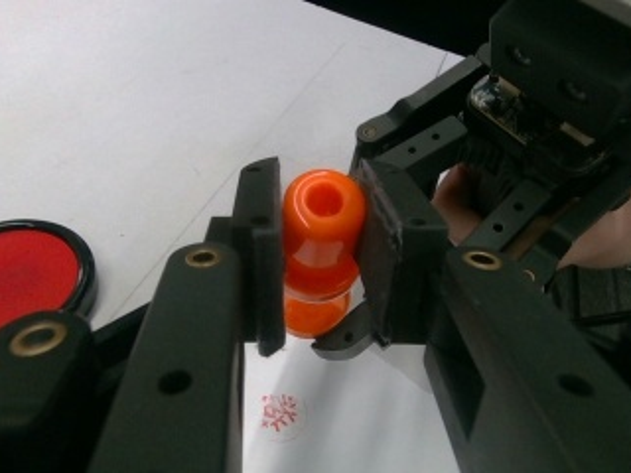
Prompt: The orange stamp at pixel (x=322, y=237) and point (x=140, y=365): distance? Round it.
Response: The distance is about 2 inches.

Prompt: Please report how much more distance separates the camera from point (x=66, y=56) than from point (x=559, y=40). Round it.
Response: 7 inches behind.

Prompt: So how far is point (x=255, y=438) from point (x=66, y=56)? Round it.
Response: They're about 12 inches apart.

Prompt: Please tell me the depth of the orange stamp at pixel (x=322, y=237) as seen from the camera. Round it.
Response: About 4 inches.

